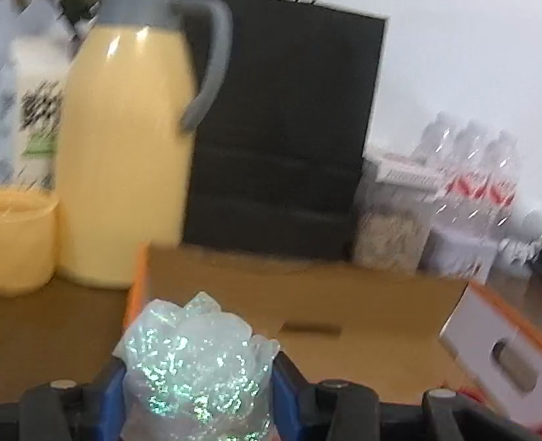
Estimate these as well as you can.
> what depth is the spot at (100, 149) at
I'd say 42.4 centimeters.
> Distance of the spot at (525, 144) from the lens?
78.6 centimeters, roughly.
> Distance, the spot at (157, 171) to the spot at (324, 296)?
It comes to 19.3 centimeters.
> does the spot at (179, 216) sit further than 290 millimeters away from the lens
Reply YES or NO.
YES
